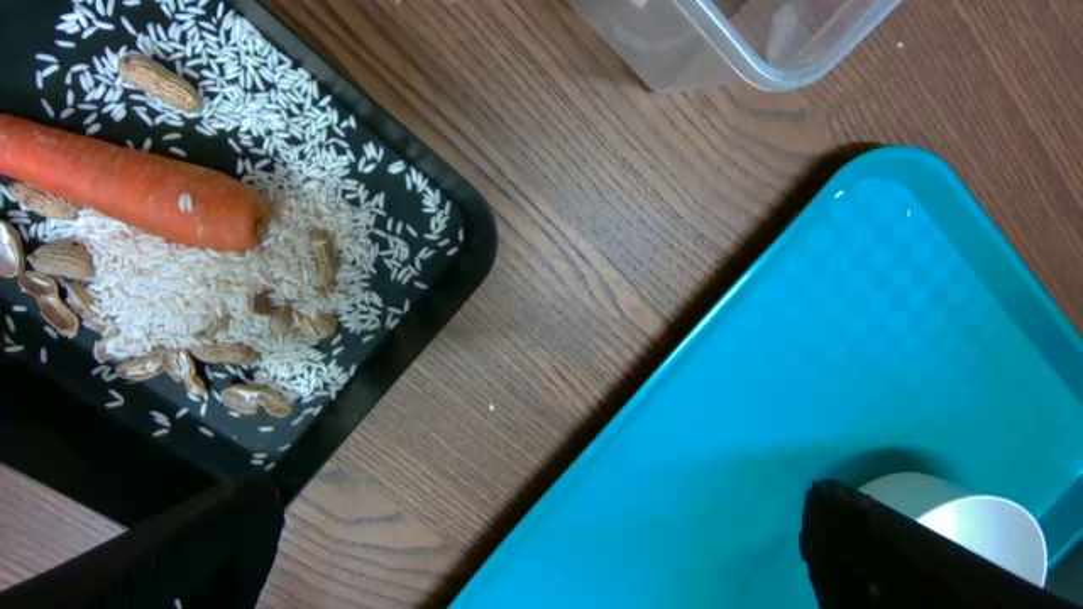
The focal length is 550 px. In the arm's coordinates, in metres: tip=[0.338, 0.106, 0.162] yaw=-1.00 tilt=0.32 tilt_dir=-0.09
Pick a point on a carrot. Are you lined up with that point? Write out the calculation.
Carrot: pixel (181, 202)
Going straight down, the gripper lands at: (469, 304)
Offset right in the picture ≈ -0.104 m
Offset up in the picture ≈ 0.047 m
Picture right, in the arm's axes = (cos(yaw), sin(yaw)) = (cos(-1.00), sin(-1.00)) = (0.540, -0.841)
Picture up, in the arm's axes = (-sin(yaw), cos(yaw)) = (0.841, 0.540)
Move = offset right × picture right + offset up × picture up = -0.104 × (0.540, -0.841) + 0.047 × (0.841, 0.540) = (-0.017, 0.113) m
Goal = tip + move = (0.338, 0.106) + (-0.017, 0.113) = (0.321, 0.219) m
Distance to move = √((-0.017)² + 0.113²) = 0.114 m
Lined up (within 0.02 m)? 0.114 ≥ 0.02, so no
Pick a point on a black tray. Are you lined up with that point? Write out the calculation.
Black tray: pixel (80, 445)
Going straight down, the gripper lands at: (469, 304)
Offset right in the picture ≈ -0.160 m
Offset up in the picture ≈ -0.052 m
Picture right, in the arm's axes = (cos(yaw), sin(yaw)) = (cos(-1.00), sin(-1.00)) = (0.540, -0.841)
Picture up, in the arm's axes = (-sin(yaw), cos(yaw)) = (0.841, 0.540)
Move = offset right × picture right + offset up × picture up = -0.160 × (0.540, -0.841) + (-0.052) × (0.841, 0.540) = (-0.130, 0.106) m
Goal = tip + move = (0.338, 0.106) + (-0.130, 0.106) = (0.208, 0.212) m
Distance to move = √((-0.130)² + 0.106²) = 0.168 m
Lined up (within 0.02 m)? 0.168 ≥ 0.02, so no
